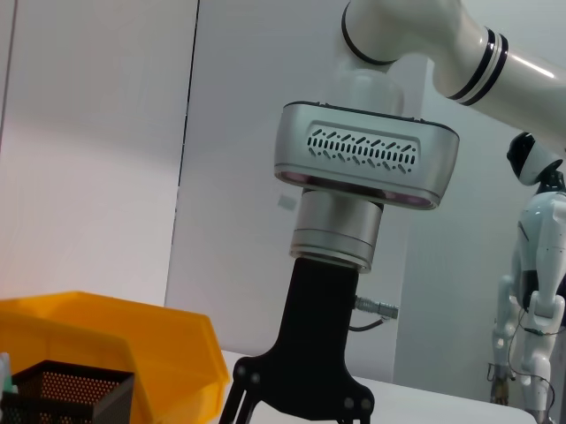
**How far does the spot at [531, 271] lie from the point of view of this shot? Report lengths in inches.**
75.7 inches.

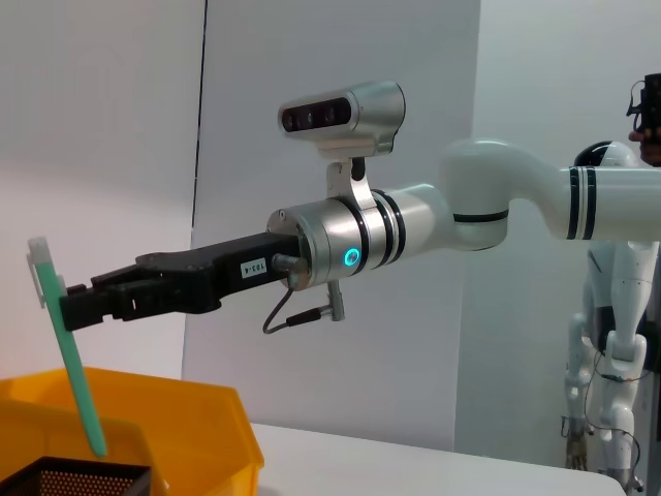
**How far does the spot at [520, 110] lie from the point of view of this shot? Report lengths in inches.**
104.2 inches.

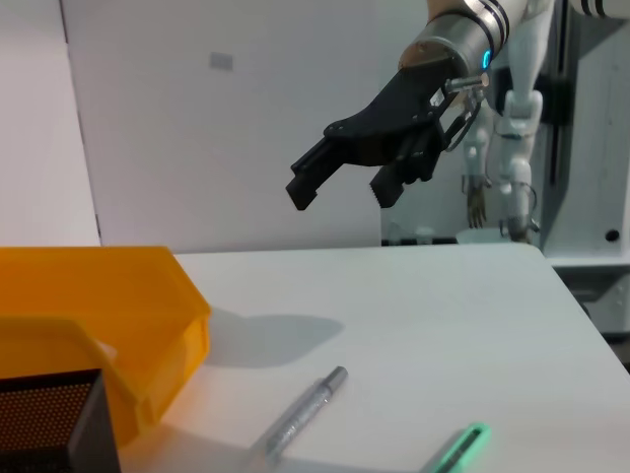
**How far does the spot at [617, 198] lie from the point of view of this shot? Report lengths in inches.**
77.4 inches.

